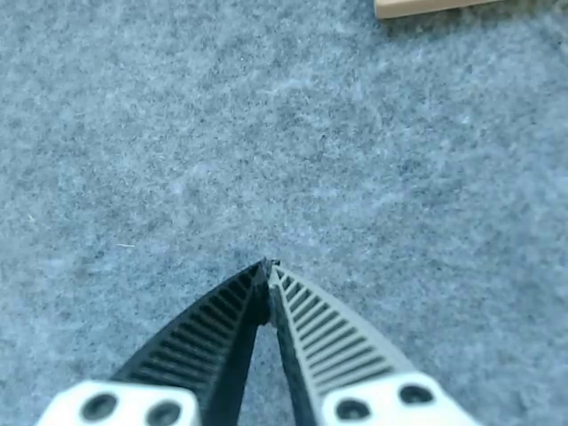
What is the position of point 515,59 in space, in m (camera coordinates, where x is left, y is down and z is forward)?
(-0.070, -0.047, 0.121)

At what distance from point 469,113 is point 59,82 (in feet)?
0.479

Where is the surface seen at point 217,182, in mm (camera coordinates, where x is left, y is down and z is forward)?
(23, -11, 139)

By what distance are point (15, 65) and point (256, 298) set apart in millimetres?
134

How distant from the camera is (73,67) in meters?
0.152

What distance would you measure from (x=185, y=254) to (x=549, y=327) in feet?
0.371

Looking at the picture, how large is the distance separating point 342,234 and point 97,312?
9.3 centimetres

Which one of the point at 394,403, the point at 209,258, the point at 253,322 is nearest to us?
the point at 394,403

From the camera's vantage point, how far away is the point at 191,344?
0.091 m

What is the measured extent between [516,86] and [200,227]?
0.359 ft

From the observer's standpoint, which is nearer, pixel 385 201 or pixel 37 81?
pixel 385 201

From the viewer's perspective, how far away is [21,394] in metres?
0.150

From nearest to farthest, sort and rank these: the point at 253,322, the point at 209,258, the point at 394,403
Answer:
the point at 394,403 → the point at 253,322 → the point at 209,258

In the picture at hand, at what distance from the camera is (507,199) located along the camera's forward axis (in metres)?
0.118

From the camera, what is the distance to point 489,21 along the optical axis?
0.123 meters

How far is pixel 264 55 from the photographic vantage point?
137 mm

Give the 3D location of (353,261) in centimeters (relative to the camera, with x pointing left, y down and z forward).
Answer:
(-2.2, 1.5, 12.9)

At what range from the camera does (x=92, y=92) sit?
5.88 inches

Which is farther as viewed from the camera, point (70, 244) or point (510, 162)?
point (70, 244)

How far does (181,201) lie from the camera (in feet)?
0.463

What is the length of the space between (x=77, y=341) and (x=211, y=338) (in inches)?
3.16

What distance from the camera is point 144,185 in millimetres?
144

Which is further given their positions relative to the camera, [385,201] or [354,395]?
[385,201]
